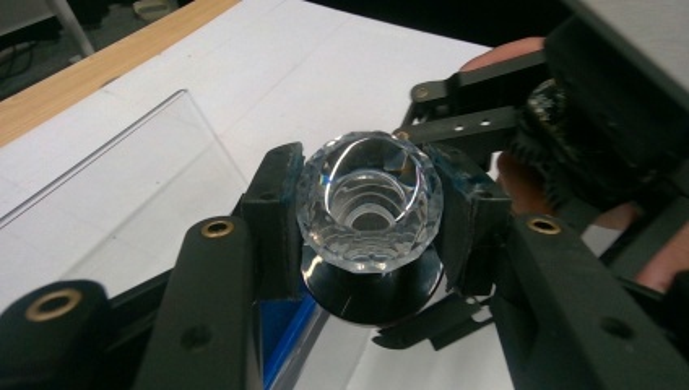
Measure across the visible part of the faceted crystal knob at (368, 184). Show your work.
Actual span ≈ 3.7 cm
Edges: (368, 132), (368, 272)
Span in pixels = 272 - 132 = 140 px
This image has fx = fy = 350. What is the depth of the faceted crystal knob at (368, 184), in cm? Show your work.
Depth = focal length × actual span / span in pixels = 350 × 3.7 / 140 = 9.2 cm
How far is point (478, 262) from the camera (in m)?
0.084
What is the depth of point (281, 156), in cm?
10.2
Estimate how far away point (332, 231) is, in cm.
9.0
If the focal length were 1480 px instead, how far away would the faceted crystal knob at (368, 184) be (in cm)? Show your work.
Depth = focal length × actual span / span in pixels = 1480 × 3.7 / 140 = 39.1 cm
